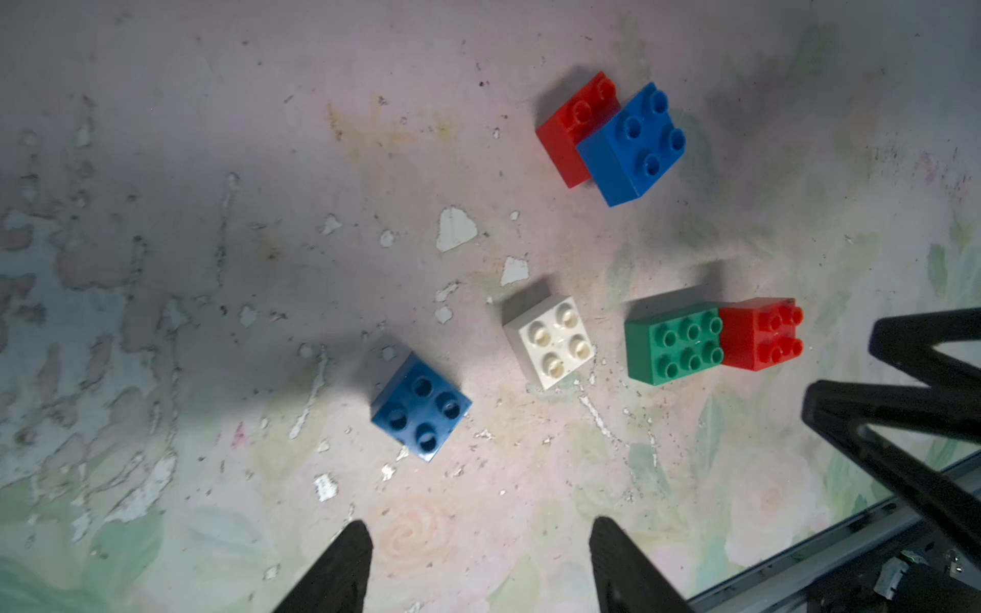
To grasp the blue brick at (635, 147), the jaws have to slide right.
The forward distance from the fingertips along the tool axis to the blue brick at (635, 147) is 9 cm.
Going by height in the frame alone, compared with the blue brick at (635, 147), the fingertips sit lower.
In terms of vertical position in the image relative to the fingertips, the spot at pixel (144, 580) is further down.
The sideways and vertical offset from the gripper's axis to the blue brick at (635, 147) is 6 cm to the right and 9 cm up.
